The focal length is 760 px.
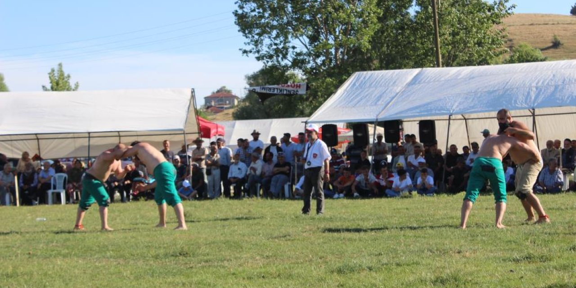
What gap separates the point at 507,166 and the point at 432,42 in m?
25.1

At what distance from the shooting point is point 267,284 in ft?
23.0

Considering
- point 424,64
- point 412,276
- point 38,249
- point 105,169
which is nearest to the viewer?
point 412,276

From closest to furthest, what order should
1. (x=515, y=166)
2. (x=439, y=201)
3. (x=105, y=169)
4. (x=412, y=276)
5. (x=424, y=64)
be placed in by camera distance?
1. (x=412, y=276)
2. (x=105, y=169)
3. (x=439, y=201)
4. (x=515, y=166)
5. (x=424, y=64)

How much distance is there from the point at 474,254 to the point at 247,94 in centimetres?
7029

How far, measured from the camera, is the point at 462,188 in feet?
62.8

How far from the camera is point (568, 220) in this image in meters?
10.8

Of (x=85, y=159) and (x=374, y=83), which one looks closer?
(x=374, y=83)

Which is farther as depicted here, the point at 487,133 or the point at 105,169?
the point at 487,133

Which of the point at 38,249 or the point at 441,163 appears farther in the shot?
the point at 441,163

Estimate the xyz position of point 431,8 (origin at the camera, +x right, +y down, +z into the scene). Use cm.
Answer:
(798, -756, 4234)

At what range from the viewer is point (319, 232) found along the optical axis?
10.7 meters

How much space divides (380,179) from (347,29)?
2192cm

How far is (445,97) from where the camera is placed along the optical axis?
1966 cm

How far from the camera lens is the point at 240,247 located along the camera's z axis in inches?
372

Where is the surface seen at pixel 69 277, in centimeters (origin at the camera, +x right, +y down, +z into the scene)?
(-224, 138, 782)

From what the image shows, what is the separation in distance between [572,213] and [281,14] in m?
29.3

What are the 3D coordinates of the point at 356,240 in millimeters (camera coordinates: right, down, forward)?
(868, 1226, 9609)

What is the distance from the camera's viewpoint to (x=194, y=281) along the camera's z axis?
286 inches

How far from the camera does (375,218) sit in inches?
495

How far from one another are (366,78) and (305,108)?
2274cm

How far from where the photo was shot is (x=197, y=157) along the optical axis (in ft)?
70.4

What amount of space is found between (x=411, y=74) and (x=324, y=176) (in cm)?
930
